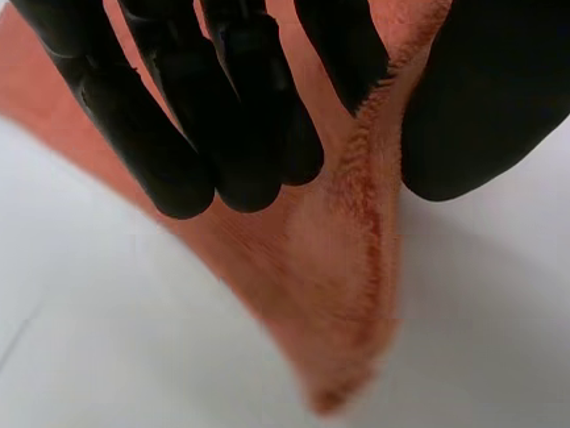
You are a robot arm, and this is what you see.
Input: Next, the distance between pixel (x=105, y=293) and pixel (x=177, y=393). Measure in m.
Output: Roughly 0.068 m.
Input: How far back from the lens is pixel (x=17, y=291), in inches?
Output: That's 11.9 in.
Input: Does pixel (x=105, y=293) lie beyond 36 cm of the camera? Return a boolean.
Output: False
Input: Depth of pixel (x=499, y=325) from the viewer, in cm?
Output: Its depth is about 19.5 cm.
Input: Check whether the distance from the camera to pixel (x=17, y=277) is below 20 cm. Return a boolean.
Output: False
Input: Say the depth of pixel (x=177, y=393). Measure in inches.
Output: I'd say 9.9 in.
